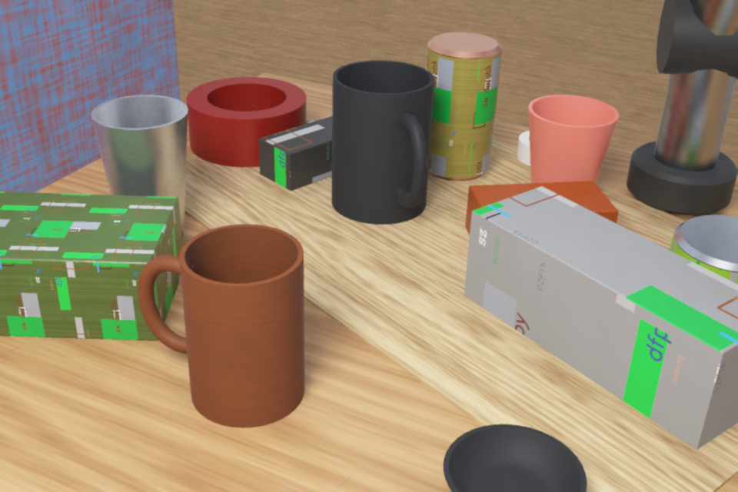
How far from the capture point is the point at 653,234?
0.761m

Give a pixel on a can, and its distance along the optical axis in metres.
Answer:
(463, 104), 0.798 metres

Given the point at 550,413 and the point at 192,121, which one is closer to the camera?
the point at 550,413

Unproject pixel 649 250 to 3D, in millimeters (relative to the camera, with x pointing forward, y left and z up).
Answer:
(593, -183, -3)

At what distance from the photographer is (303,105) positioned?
86.6 cm

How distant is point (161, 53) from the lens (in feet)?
3.702

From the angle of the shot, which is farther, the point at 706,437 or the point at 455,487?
the point at 706,437

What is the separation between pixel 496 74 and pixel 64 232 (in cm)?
39.3

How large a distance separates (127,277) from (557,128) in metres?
0.375

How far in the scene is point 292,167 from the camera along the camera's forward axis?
801mm

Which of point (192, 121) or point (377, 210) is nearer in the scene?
point (377, 210)

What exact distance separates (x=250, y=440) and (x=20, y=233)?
220 mm

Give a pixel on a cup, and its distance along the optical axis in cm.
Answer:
(144, 148), 66.7 cm

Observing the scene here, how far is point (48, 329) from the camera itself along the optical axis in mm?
611

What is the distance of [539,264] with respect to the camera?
0.595 meters

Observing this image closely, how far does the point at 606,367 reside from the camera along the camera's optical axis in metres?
0.573

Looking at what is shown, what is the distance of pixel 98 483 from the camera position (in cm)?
50.0

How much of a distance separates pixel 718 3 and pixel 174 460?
1.714 feet

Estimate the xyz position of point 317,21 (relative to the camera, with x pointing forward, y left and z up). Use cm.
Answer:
(413.7, 23.5, 102.0)
